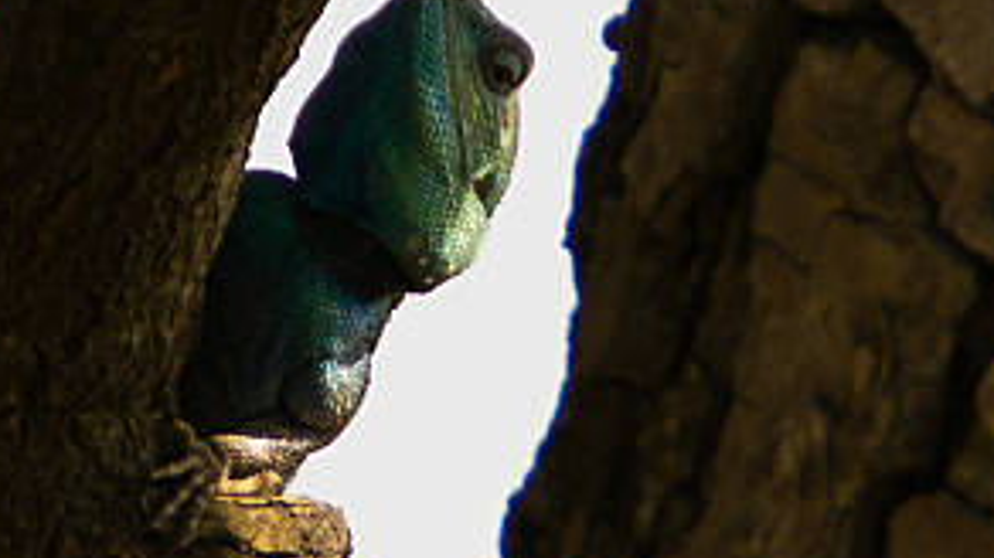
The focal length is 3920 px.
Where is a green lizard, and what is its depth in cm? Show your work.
Location: (359, 222)
Edge pixels: (229, 461), (481, 5)
Size in the image = √((481 − 229)² + (461 − 5)²) = 521 px
Actual size ≈ 6.0 cm
Depth = focal length × actual size ÷ size in the image = 3920 × 6.0 ÷ 521 = 45.1 cm
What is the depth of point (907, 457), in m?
0.262
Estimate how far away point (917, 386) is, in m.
0.262
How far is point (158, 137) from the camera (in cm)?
38.4
